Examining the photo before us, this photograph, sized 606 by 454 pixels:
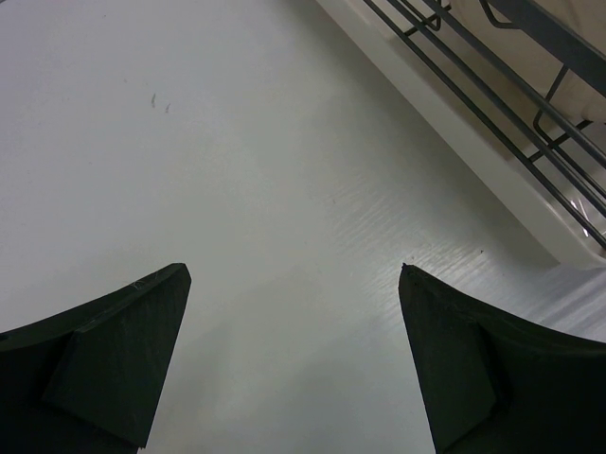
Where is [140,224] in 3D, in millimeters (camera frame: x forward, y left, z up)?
(278, 125, 2)

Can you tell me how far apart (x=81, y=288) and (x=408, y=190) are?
245 millimetres

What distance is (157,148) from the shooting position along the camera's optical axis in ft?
0.97

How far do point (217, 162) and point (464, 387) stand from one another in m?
0.24

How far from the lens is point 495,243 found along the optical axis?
0.774 ft

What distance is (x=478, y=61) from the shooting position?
0.653 ft

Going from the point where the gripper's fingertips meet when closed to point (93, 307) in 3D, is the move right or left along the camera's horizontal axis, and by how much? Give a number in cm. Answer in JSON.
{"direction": "left", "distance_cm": 4.9}

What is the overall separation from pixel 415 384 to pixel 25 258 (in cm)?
29.7

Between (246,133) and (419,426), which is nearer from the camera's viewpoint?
(419,426)

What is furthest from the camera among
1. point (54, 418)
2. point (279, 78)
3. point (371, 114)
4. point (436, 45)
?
point (279, 78)

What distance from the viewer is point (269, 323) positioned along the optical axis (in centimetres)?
24.2

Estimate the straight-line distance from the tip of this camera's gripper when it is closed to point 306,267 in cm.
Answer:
10.1

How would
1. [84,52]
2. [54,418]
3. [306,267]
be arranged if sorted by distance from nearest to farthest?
1. [54,418]
2. [306,267]
3. [84,52]

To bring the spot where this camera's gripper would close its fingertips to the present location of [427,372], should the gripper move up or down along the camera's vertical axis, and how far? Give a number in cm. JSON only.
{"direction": "down", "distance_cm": 2.7}

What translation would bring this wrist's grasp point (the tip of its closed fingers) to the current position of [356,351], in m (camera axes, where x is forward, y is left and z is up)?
(0.080, -0.038, -0.058)

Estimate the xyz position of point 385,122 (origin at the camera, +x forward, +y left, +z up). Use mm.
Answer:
(273, -58, 78)

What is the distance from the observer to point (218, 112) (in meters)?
0.30

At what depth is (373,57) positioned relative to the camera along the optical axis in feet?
0.87

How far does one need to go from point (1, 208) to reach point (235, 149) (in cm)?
20.1

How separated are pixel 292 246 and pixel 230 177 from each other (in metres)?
0.07

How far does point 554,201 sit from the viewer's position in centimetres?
21.2

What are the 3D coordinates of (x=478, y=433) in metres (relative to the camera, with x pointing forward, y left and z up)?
(0.082, -0.038, -0.046)

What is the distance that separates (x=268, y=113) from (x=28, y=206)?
0.21 metres

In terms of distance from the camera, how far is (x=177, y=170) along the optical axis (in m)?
0.29

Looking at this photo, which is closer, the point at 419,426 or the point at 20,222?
the point at 419,426

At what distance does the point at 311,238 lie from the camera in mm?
255

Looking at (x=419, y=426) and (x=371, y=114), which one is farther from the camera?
(x=371, y=114)
